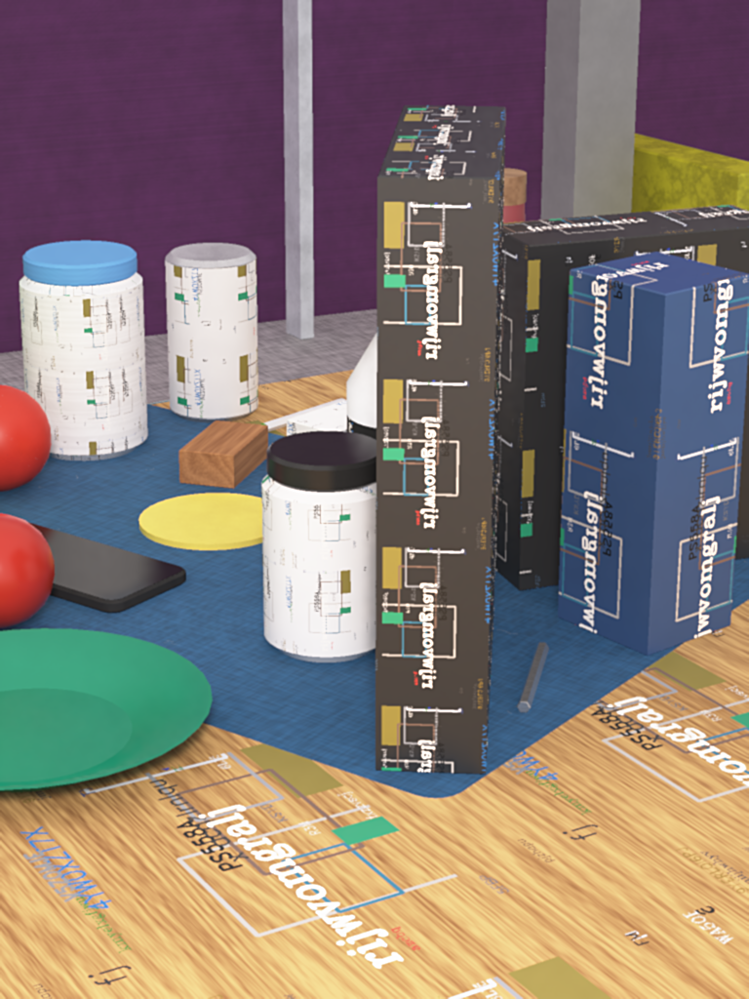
Query: In this picture, how far from the camera is point (528, 696)?
1) 0.62 meters
2) 1.12 meters
Result: 2
Query: What's the camera depth reading for the phone at (106, 574)?
1) 2.06 meters
2) 0.79 meters
3) 1.27 meters
4) 3.34 meters
Result: 3
Query: Depth comparison between the coaster at (205, 521) and point (583, 362): which is farther?
1) point (583, 362)
2) the coaster at (205, 521)
Result: 2
Query: Is the jar at (86, 346) set back farther from the camera than point (544, 370)?
1) Yes
2) No
Result: 1
